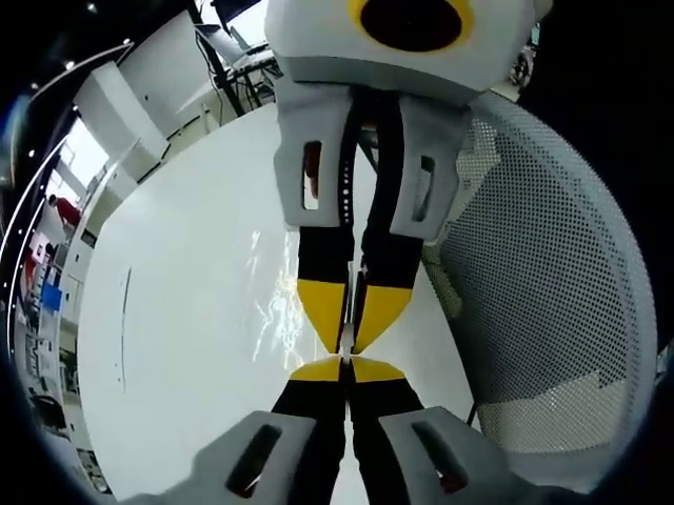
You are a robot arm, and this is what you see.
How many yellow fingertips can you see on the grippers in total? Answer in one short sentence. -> There are four yellow fingertips.
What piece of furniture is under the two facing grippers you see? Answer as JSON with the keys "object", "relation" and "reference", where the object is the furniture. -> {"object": "white table", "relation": "under", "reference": "two facing grippers"}
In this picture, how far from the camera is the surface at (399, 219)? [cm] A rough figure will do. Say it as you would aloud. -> ten centimetres
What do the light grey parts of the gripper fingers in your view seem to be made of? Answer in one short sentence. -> They seem to be made of plastic.
